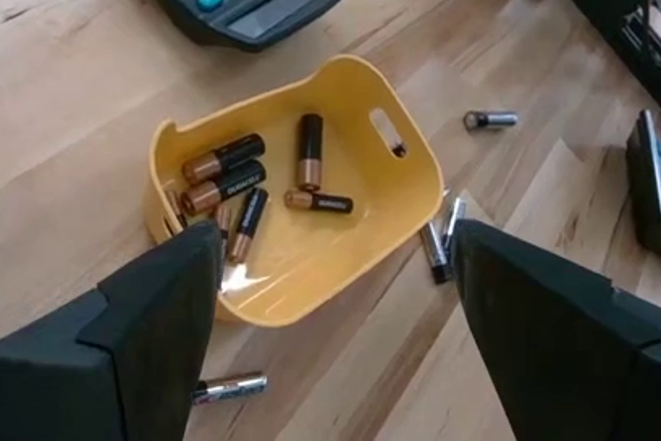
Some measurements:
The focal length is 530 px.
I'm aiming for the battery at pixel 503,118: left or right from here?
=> right
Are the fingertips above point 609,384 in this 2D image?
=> yes
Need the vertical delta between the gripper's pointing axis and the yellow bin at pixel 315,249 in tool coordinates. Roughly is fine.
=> 103 millimetres down
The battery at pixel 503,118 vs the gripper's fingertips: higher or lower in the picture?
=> higher
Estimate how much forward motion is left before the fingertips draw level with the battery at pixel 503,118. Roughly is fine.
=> ~322 millimetres
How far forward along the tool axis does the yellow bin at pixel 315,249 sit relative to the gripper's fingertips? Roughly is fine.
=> ~175 millimetres
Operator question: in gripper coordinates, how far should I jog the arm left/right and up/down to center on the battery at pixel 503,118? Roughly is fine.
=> 160 millimetres right and 64 millimetres down
